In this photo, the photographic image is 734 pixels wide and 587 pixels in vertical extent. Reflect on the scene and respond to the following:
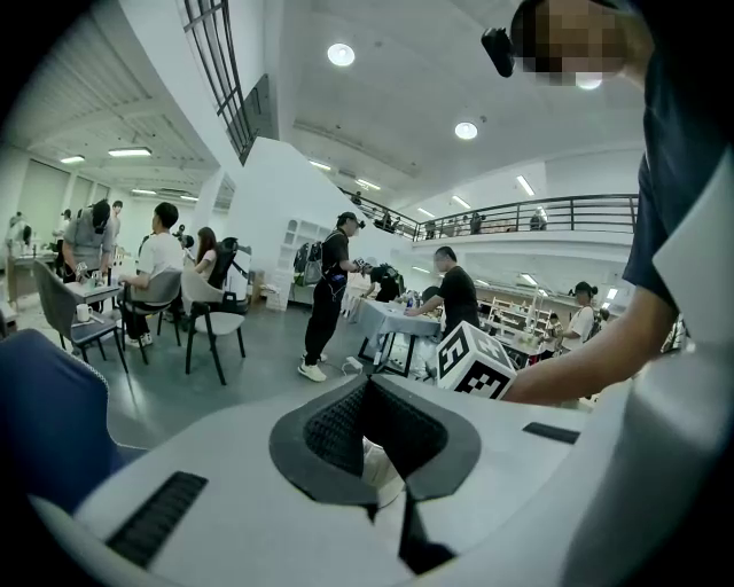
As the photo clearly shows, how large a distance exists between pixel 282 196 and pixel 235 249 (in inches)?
95.36

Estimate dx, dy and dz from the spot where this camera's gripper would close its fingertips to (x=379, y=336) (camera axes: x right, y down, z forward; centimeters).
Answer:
(8.6, 38.8, 159.2)

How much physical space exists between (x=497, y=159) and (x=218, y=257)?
26.115 feet

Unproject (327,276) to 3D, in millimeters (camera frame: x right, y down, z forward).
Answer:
(-388, -144, 1562)

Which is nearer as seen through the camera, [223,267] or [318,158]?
[223,267]

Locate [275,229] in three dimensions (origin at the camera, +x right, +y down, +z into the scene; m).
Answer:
(-2.211, -1.479, 3.670)

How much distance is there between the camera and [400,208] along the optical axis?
895.3cm

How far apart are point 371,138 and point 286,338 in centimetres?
771.9

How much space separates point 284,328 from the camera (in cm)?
276.9

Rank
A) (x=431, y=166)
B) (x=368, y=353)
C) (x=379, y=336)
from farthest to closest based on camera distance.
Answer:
(x=431, y=166)
(x=368, y=353)
(x=379, y=336)

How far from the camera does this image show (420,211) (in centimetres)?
891.8

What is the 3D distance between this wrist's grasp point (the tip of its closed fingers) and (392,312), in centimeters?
183.7

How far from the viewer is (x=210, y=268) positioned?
164.6 cm

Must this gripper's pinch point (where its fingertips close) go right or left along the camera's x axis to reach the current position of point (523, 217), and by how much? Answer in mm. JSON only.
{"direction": "right", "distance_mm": 4171}

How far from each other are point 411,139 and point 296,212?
5.262 m

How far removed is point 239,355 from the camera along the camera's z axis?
1.604 m

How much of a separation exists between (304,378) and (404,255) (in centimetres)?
657.2

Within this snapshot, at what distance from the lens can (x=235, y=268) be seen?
2.432 metres

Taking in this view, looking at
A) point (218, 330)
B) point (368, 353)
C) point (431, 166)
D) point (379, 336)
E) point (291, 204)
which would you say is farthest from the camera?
point (431, 166)

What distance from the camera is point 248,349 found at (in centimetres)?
180.3

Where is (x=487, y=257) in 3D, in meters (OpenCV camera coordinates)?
(3.660, -1.090, 4.718)

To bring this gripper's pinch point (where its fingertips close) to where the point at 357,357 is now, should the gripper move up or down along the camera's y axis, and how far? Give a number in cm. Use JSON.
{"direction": "down", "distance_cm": 92.8}

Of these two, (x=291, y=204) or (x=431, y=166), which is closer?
(x=291, y=204)

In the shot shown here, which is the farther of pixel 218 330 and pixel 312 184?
pixel 312 184

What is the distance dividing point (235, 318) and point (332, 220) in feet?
11.468

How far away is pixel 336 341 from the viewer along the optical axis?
290.6 centimetres

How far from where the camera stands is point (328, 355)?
233.2 centimetres
